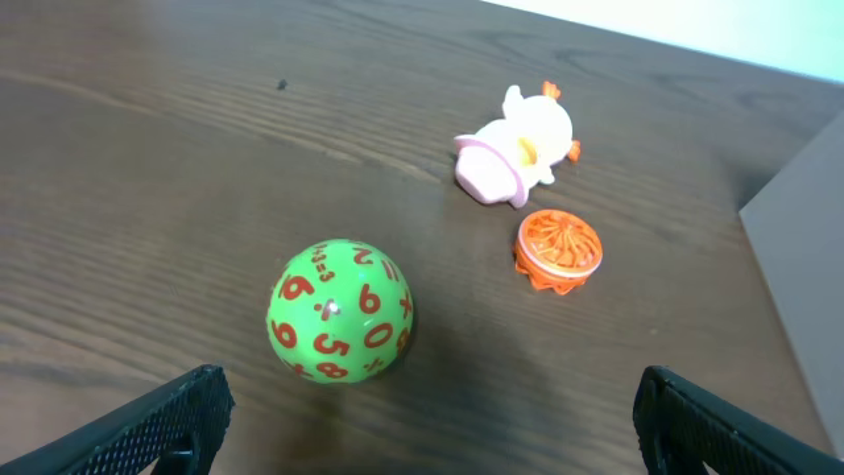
Hey, how would you shift the orange disc toy at (558, 243) so it ends up where the pink-and-white toy at (508, 156) is? Use the camera's left/right, up/down and forward/back.
[1] right 2.7 centimetres, up 5.5 centimetres and forward 1.8 centimetres [2] left 2.7 centimetres, up 5.5 centimetres and forward 1.8 centimetres [3] left 2.7 centimetres, down 5.5 centimetres and forward 1.8 centimetres [4] right 2.7 centimetres, down 5.5 centimetres and forward 1.8 centimetres
2

Is the width of the orange disc toy at (558, 243) greater than 3 centimetres?
[1] Yes [2] No
1

